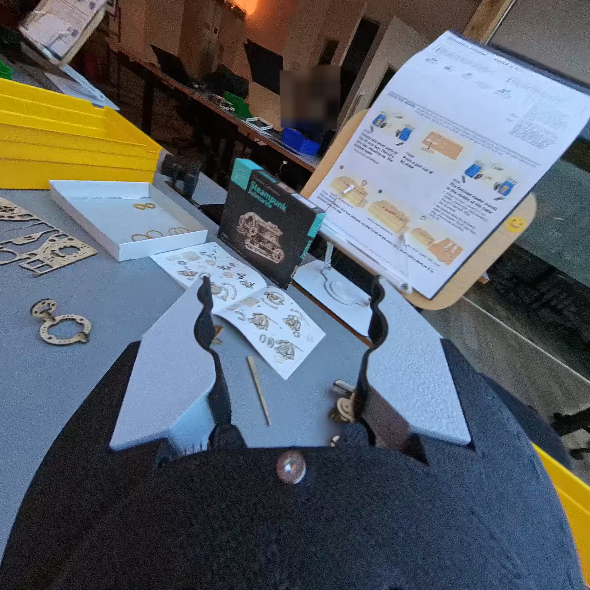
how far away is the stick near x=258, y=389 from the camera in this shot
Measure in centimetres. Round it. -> Measured from the camera, the stick near x=258, y=389 is 31 centimetres away.
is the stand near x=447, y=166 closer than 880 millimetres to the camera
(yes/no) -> Yes.
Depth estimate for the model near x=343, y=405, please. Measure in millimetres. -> The camera is separated from the model near x=343, y=405 by 313 millimetres.
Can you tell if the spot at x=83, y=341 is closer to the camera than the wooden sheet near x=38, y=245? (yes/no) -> Yes.
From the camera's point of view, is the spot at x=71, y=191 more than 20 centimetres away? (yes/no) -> Yes.
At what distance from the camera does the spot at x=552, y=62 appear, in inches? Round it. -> From the viewpoint of this photo, the spot at x=552, y=62 is 101 inches away.
